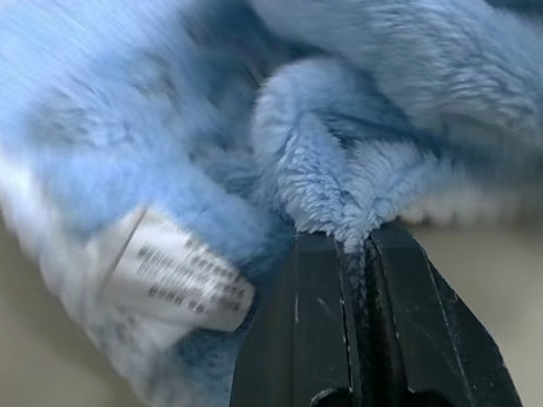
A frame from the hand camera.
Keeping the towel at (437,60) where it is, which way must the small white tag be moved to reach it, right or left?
Right

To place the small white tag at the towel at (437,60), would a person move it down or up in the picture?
Up

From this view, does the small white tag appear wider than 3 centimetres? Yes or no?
No

